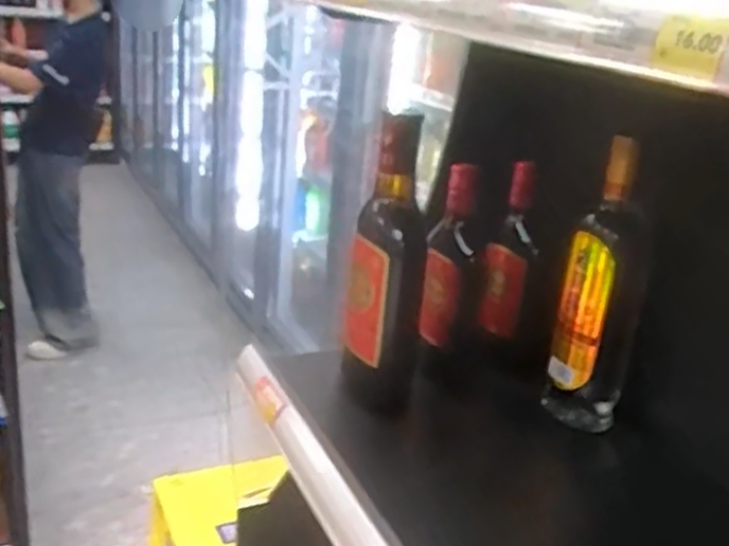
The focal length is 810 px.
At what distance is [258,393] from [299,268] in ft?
7.33

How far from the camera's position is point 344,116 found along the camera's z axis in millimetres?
2739

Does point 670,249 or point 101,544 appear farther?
point 101,544

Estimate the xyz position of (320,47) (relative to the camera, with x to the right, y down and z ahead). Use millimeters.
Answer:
(-139, -717, 2581)

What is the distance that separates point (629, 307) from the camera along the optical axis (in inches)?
27.14

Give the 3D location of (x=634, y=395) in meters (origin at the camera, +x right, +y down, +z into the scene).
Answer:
(0.233, 0.106, 0.696)

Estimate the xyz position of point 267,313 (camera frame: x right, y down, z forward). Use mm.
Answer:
(-340, 143, 2863)

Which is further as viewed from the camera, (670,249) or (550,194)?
(550,194)

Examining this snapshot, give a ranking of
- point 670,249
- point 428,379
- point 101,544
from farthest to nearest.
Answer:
point 101,544 > point 428,379 > point 670,249

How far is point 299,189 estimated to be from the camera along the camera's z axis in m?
2.96

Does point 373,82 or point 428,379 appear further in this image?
point 373,82

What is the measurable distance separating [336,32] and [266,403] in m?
1.94

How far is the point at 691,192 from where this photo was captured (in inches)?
25.32

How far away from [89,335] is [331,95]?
1.11m

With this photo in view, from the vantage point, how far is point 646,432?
69.2cm

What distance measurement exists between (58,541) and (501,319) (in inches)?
59.33

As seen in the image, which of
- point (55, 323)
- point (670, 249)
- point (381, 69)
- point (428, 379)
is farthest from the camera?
point (55, 323)

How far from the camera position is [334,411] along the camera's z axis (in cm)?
73.1

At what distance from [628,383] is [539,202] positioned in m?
0.19

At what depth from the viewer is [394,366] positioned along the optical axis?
73.5 centimetres

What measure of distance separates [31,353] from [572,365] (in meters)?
2.37

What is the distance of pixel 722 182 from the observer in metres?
0.63

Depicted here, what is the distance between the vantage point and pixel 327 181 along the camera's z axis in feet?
8.72
